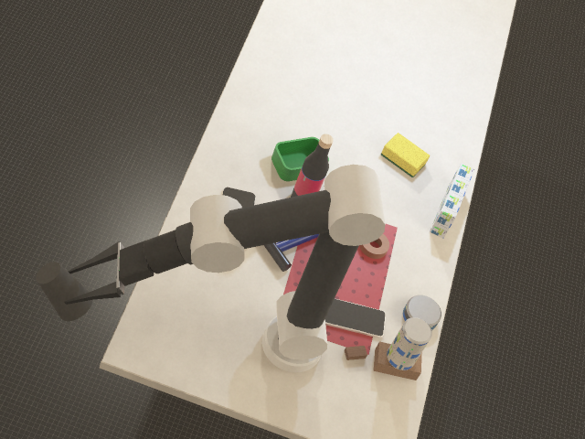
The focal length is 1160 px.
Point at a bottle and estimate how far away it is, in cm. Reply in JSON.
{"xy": [313, 168], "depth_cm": 268.8}
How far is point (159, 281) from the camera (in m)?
2.585
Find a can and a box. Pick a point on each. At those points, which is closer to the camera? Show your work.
Can: pixel (409, 343), depth ≈ 246.9 cm
Box: pixel (452, 200), depth ≈ 281.5 cm
Compare the depths: 246.9 < 281.5
Closer to the camera: can
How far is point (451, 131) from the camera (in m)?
3.080
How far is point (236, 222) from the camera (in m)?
2.193
